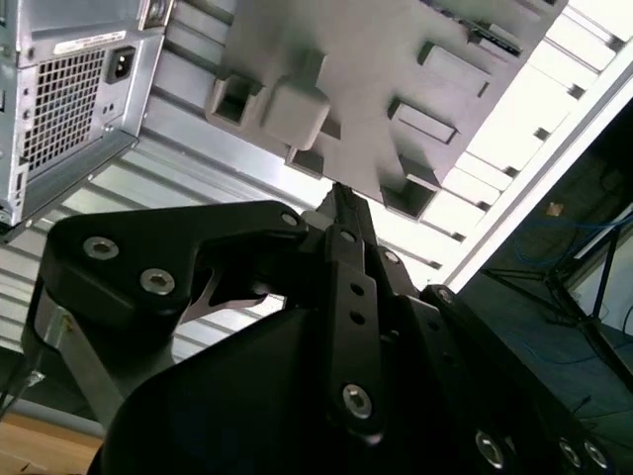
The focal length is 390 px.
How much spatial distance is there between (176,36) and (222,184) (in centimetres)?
13.0

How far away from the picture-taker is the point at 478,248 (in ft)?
1.317

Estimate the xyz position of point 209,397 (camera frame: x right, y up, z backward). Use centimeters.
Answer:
(-1.7, -2.6, -6.2)

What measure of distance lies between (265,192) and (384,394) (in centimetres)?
32.1

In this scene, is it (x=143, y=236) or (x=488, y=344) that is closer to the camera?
(x=143, y=236)

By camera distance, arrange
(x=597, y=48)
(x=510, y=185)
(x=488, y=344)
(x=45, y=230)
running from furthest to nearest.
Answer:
(x=45, y=230) → (x=510, y=185) → (x=597, y=48) → (x=488, y=344)

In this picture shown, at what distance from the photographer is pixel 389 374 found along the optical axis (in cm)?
8.6

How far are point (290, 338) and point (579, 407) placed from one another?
2263 millimetres

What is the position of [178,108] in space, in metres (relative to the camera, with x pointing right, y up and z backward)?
(-0.119, 0.109, -0.339)

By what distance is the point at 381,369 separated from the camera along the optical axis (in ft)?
0.244

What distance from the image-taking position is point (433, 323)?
0.098 metres

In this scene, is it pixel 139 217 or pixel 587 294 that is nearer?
pixel 139 217

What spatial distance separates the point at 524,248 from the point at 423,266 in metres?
1.099

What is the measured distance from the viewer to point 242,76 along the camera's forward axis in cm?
31.7

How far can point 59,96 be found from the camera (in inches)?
8.97

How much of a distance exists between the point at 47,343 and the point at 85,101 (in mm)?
232

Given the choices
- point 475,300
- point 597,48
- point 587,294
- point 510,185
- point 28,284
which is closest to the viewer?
point 597,48

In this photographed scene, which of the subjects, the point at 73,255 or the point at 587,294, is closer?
the point at 73,255

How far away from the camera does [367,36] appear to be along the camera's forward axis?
0.974 ft

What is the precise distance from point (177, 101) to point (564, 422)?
1.123 feet

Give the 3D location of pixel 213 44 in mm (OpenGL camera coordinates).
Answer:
(-82, 152, -312)

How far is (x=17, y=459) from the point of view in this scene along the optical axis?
2.831 ft

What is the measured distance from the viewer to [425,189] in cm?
33.4
